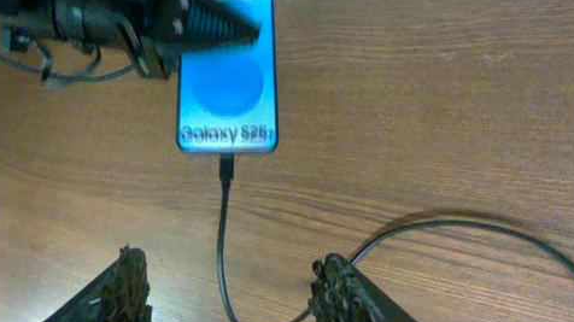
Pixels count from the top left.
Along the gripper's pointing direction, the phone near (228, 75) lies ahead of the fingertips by 22.9 centimeters.
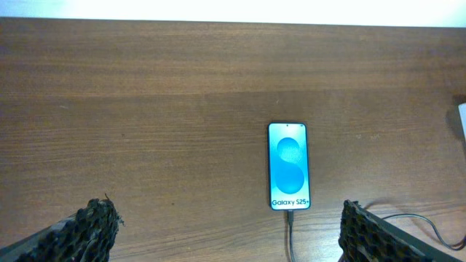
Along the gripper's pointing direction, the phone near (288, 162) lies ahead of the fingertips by 29.5 centimeters.
